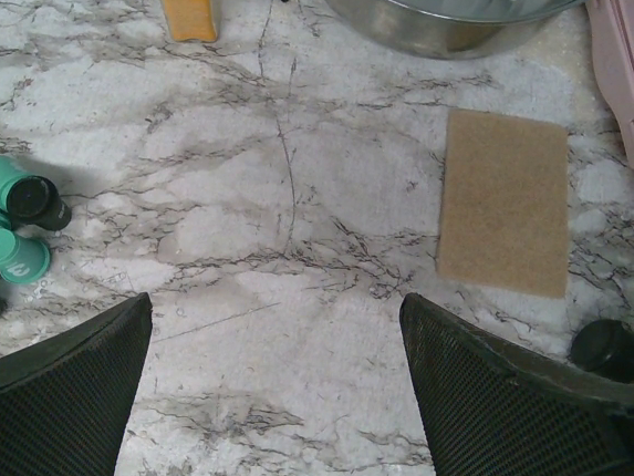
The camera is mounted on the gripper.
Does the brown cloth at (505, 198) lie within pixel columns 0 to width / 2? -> No.
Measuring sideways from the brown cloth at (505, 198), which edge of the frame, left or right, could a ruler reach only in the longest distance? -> Left.
